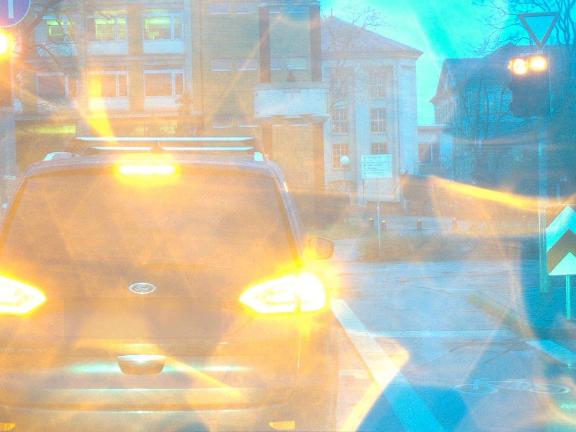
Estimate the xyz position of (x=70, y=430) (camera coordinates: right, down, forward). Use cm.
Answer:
(-96, 94, 545)

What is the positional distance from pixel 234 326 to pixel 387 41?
37.9 ft

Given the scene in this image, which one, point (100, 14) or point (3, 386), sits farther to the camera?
point (100, 14)

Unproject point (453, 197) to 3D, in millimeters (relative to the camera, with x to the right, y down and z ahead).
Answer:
(1804, -198, 13470)

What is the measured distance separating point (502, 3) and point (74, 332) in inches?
469

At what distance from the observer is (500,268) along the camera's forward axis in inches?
527

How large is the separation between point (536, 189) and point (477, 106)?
110 cm

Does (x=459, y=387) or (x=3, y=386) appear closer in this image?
(x=3, y=386)

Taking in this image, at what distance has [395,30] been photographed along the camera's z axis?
54.0 feet

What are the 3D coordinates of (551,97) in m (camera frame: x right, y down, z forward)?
(2.82, -1.26, 13.22)

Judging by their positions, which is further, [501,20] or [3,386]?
[501,20]

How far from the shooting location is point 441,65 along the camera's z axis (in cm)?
1339

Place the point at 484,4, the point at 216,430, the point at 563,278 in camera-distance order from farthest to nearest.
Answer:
the point at 484,4, the point at 563,278, the point at 216,430

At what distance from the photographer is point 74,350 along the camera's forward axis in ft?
18.1

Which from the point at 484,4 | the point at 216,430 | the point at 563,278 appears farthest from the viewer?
the point at 484,4

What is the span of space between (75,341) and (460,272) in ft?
27.8

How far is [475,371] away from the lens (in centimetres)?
1330

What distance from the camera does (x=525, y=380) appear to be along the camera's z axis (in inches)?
521

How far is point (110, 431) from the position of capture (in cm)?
547

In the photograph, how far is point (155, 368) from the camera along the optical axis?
550cm

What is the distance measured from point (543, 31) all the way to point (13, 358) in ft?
39.7

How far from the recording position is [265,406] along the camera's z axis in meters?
5.57

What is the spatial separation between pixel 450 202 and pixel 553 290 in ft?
4.75
